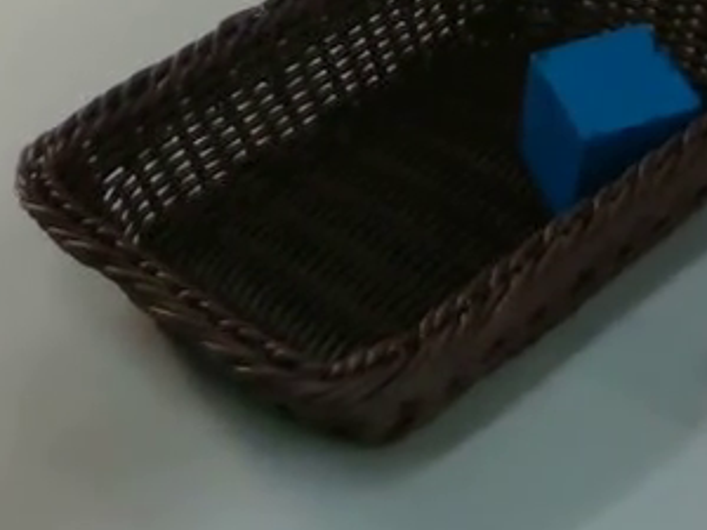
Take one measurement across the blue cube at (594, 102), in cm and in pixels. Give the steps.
Actual size ~ 6.6 cm
Opposite edges: (521, 151), (665, 56)
Size in pixels = sqrt((665 - 521)**2 + (151 - 56)**2) = 173 px
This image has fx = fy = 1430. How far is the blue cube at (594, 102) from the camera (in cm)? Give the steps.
Depth = focal length * actual size / size in pixels = 1430 * 6.6 / 173 = 54.6 cm
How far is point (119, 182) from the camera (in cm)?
55.7
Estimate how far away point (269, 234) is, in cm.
58.0
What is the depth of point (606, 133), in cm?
52.4
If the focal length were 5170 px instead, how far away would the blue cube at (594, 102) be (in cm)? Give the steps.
Depth = focal length * actual size / size in pixels = 5170 * 6.6 / 173 = 197.2 cm
